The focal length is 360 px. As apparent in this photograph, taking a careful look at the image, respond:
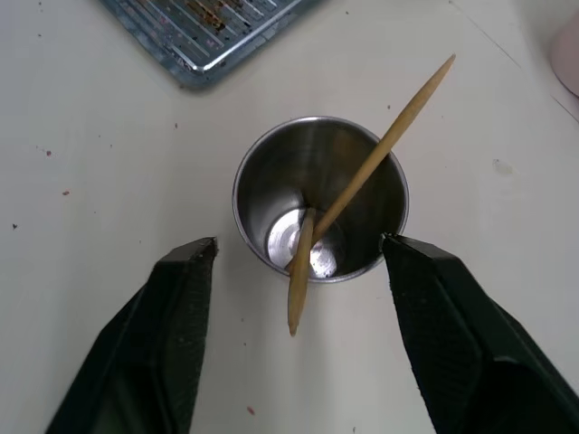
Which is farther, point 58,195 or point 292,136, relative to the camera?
point 58,195

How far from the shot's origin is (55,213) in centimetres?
21.6

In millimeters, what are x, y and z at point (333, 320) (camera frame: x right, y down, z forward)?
(26, 58, 195)

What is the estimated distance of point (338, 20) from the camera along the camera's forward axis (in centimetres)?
26.8

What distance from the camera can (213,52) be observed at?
25.2cm

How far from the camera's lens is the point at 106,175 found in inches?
8.85

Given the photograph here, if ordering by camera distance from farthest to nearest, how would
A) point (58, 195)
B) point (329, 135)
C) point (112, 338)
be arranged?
1. point (58, 195)
2. point (329, 135)
3. point (112, 338)

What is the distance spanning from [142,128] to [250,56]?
3.57 inches

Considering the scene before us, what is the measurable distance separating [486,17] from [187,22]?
0.754ft

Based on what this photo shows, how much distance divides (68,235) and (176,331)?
0.600 ft

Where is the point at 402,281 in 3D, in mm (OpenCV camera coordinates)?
(29, 17, 89)

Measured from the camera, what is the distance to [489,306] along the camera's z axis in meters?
0.063

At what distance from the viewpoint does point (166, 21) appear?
261 millimetres

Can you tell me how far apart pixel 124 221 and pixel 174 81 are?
104 millimetres

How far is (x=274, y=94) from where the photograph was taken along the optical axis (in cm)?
24.6

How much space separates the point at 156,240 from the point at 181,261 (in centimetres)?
14.4

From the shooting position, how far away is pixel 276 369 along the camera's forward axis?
188 millimetres

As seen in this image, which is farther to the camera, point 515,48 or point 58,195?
point 515,48

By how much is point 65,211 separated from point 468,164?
25.6 cm

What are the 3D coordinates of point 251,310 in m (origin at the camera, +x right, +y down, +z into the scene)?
(-0.019, 0.052, 0.197)

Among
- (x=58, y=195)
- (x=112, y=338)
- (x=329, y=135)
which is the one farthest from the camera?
(x=58, y=195)

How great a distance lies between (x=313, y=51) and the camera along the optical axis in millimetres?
258
